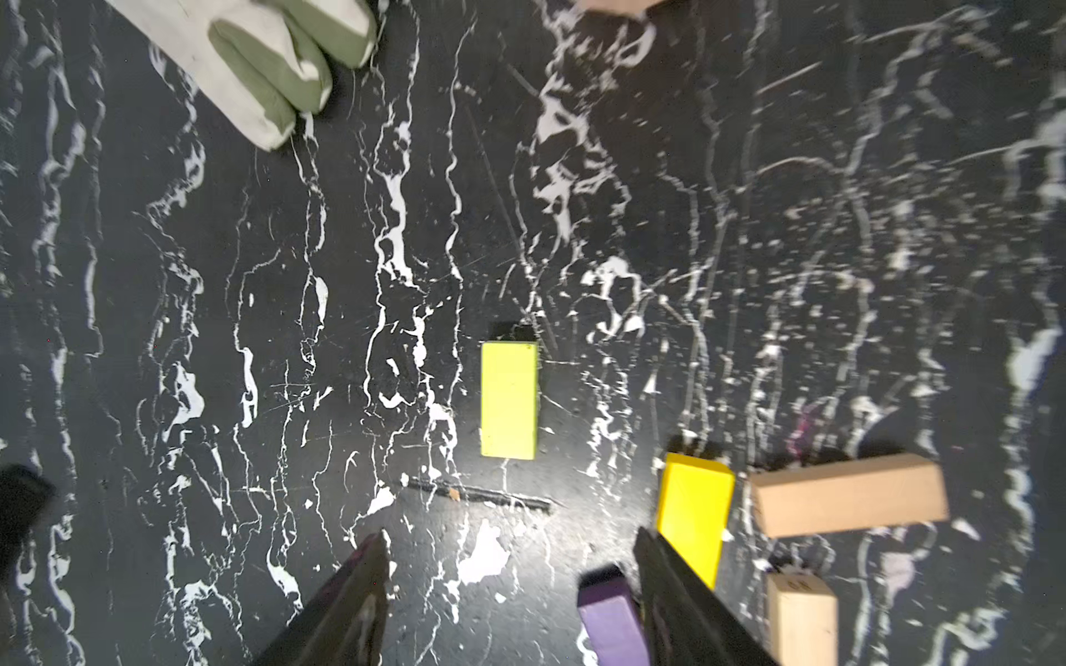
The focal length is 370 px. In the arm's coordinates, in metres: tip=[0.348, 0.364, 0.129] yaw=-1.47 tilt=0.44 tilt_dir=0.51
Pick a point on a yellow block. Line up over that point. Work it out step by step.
Yellow block: at (508, 359)
Going straight down, the gripper lands at: (558, 418)
Offset right in the image ≈ -0.027 m
Offset up in the image ≈ 0.033 m
Image right, in the arm's axes = (cos(yaw), sin(yaw)) = (cos(-1.47), sin(-1.47)) = (0.101, -0.995)
Image up, in the arm's axes = (-sin(yaw), cos(yaw)) = (0.995, 0.101)
Move = offset right · image right + offset up · image up = -0.027 · (0.101, -0.995) + 0.033 · (0.995, 0.101) = (0.030, 0.030) m
New position = tip + move = (0.348, 0.364) + (0.030, 0.030) = (0.378, 0.394) m
Length of the move = √(0.030² + 0.030²) = 0.042 m
Lined up before the move (within 0.02 m)? 0.042 ≥ 0.02, so no
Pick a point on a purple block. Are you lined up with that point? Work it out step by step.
Purple block: at (605, 600)
Going straight down, the gripper lands at: (558, 418)
Offset right in the image ≈ 0.027 m
Offset up in the image ≈ -0.090 m
Image right, in the arm's axes = (cos(yaw), sin(yaw)) = (cos(-1.47), sin(-1.47)) = (0.101, -0.995)
Image up, in the arm's axes = (-sin(yaw), cos(yaw)) = (0.995, 0.101)
Move = offset right · image right + offset up · image up = 0.027 · (0.101, -0.995) + (-0.090) · (0.995, 0.101) = (-0.087, -0.036) m
New position = tip + move = (0.348, 0.364) + (-0.087, -0.036) = (0.261, 0.328) m
Length of the move = √((-0.087)² + (-0.036)²) = 0.094 m
Lined up (within 0.02 m)? 0.094 ≥ 0.02, so no
